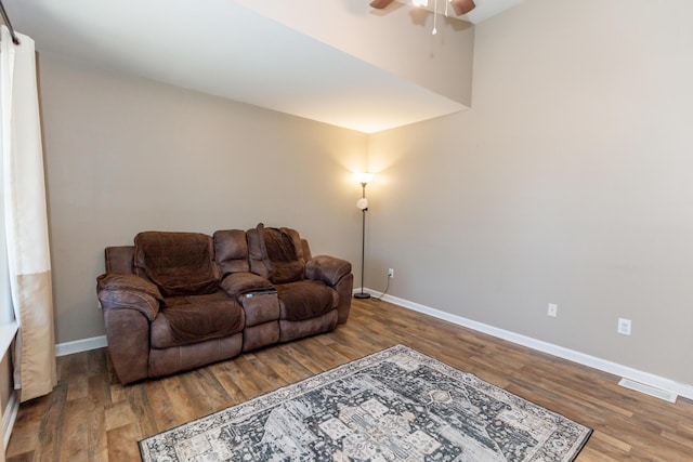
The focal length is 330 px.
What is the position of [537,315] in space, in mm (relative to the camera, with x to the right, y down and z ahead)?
(1723, 762, 2934)

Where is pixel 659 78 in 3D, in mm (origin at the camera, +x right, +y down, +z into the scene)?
(2187, -1065, 2270)

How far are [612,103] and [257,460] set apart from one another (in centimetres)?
332

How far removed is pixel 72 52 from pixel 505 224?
3880 millimetres

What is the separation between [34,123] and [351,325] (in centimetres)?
287

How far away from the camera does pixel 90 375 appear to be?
2.28 m

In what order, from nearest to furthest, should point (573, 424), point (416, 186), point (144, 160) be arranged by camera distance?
point (573, 424) → point (144, 160) → point (416, 186)

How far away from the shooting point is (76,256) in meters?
2.62

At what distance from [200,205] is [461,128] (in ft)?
9.13

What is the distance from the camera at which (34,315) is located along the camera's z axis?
191 cm

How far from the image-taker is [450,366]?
99.3 inches

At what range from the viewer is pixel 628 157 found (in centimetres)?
241

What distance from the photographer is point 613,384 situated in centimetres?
235

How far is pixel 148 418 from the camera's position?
6.02 ft

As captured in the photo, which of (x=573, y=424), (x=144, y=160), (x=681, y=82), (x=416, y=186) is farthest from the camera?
(x=416, y=186)

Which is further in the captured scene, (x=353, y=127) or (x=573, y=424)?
(x=353, y=127)

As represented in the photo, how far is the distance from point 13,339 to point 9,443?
531 millimetres

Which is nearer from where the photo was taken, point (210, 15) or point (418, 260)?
point (210, 15)

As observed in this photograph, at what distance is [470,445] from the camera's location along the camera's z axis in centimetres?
167

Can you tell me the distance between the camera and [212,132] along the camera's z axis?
3232 mm

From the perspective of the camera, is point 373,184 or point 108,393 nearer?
point 108,393

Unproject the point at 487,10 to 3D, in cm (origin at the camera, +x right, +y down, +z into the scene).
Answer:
(133, -207, 305)

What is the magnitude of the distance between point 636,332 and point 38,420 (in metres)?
3.90
